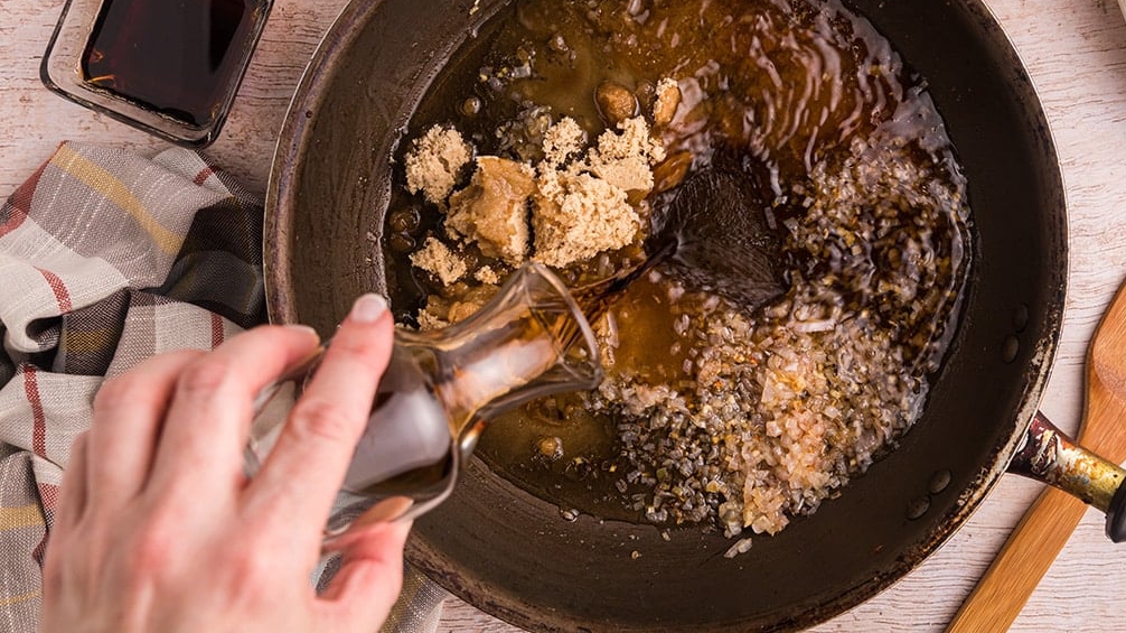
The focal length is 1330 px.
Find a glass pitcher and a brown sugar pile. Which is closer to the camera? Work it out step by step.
Glass pitcher: at (446, 396), depth ≈ 37.5 cm
Brown sugar pile: at (526, 204), depth ≈ 48.1 cm
Comparison: 37.5 < 48.1
Answer: glass pitcher
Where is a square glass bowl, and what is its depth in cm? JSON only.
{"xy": [157, 33], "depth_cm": 47.5}
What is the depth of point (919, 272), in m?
0.494
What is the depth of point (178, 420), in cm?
32.0
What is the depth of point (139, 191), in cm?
47.9
